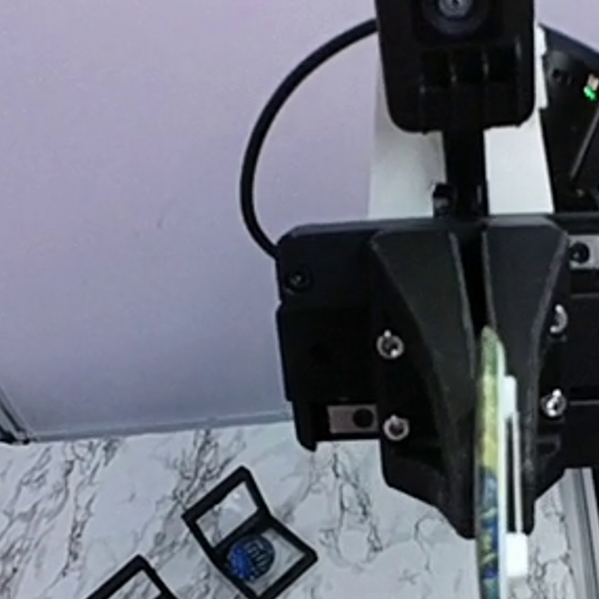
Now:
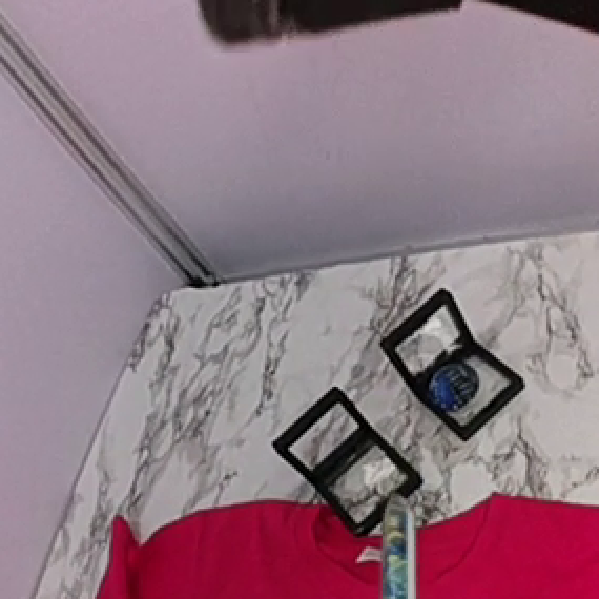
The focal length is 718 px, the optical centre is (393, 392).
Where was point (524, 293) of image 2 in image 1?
[319, 470]
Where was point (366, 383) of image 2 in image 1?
[168, 551]
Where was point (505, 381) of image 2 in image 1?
[299, 554]
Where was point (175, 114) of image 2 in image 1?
[3, 270]
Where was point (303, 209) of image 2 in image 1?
[115, 375]
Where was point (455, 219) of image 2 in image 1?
[257, 395]
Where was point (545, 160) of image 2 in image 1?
hidden
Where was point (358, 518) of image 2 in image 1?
out of view
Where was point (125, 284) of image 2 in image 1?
out of view
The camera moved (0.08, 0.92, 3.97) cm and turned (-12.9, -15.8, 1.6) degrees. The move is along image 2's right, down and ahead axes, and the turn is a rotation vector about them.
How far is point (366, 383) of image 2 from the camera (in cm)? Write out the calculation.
Match in image 1: (168, 551)
Lens distortion: too large to triangulate
Depth by eye ≈ 64.7 cm
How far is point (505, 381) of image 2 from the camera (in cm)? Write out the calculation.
Match in image 1: (299, 554)
Lens distortion: small
Without the rotation = (299, 554) rotated by (12.9, 15.8, -1.6) degrees = (501, 389)
Disparity in y = 389 − 381 = 8 px, too small to triangulate
Depth by eye ≈ 58.1 cm
